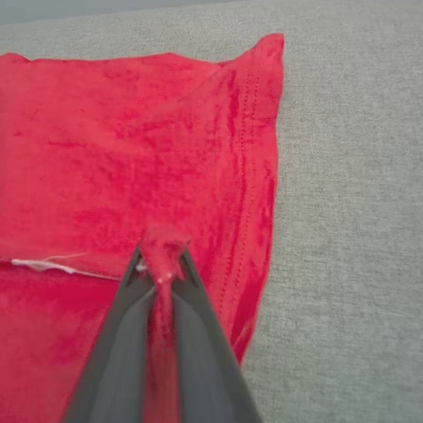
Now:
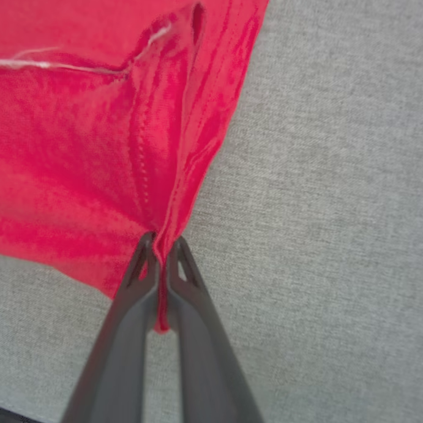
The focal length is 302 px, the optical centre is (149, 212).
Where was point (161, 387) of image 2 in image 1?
out of view
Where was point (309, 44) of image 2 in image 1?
[370, 327]
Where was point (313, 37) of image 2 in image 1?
[373, 318]
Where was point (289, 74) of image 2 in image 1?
[358, 370]
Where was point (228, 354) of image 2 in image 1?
on the gripper
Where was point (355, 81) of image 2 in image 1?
out of view
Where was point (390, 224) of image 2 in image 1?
out of view
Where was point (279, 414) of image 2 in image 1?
out of view
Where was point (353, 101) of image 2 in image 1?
out of view
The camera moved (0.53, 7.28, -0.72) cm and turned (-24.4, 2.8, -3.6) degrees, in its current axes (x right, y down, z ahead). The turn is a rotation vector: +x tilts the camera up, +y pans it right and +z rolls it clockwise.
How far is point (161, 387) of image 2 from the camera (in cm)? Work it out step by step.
Same point in image 1: out of view, so can't triangulate
Depth by eye ≈ 14.1 cm
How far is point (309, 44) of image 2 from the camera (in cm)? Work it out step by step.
Same point in image 1: (370, 327)
Lens distortion: too large to triangulate
Depth by eye ≈ 13.2 cm
